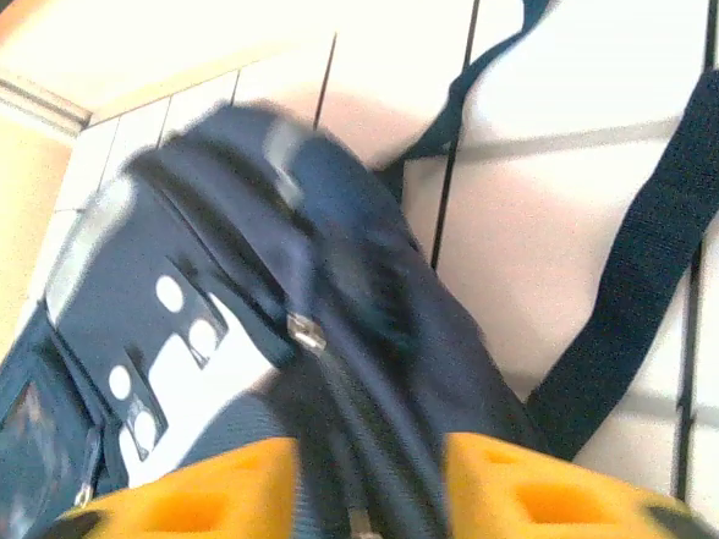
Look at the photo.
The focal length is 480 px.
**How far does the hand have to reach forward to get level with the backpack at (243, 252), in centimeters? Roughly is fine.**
12 cm

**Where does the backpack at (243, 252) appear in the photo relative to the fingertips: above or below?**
above

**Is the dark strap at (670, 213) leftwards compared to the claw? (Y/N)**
N

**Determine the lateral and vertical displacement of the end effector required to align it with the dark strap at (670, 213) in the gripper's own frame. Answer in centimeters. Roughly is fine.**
10 cm right / 2 cm up

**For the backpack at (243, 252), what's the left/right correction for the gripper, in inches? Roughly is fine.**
2 in left

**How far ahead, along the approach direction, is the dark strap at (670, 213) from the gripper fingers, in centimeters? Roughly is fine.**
9 cm

